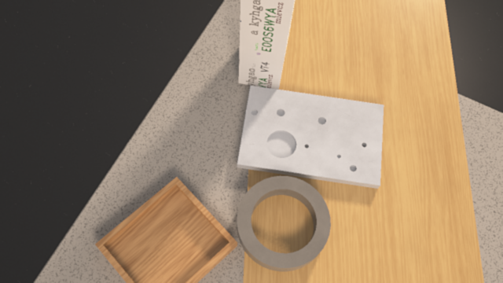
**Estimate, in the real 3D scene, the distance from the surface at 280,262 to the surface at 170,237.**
about 131 mm

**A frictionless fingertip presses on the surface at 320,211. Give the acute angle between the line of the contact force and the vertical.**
about 1°

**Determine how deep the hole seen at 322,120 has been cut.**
about 4 mm

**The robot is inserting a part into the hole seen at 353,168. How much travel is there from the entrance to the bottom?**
about 5 mm

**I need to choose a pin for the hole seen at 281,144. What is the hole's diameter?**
about 38 mm

